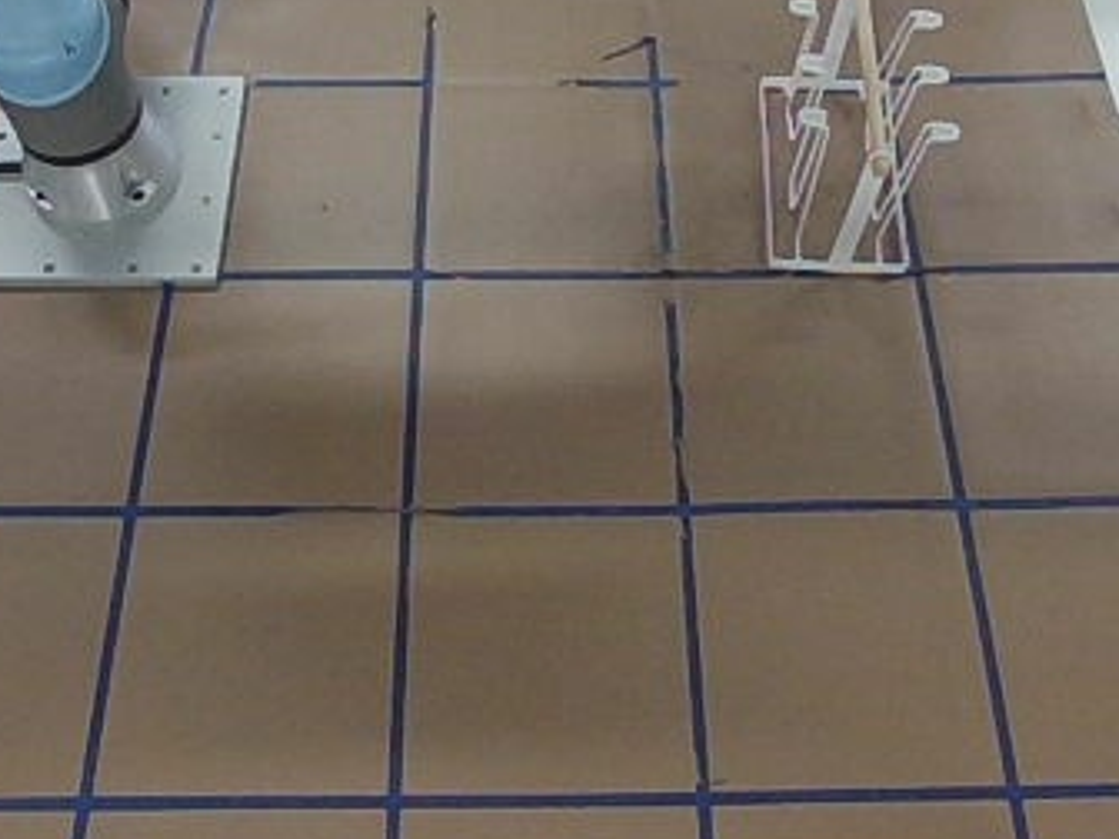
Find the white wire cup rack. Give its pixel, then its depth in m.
(837, 164), 1.234 m
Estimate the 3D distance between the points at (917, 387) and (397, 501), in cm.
47.9
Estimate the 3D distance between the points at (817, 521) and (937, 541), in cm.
10.1
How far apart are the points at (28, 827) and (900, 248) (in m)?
0.907
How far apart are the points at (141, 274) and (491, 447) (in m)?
0.384
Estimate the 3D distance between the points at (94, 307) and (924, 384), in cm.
77.7
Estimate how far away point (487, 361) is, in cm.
113.7
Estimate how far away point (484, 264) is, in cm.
118.8
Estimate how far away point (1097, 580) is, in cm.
102.6
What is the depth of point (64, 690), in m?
0.988
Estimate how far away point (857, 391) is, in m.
1.117
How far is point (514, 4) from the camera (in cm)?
135.6
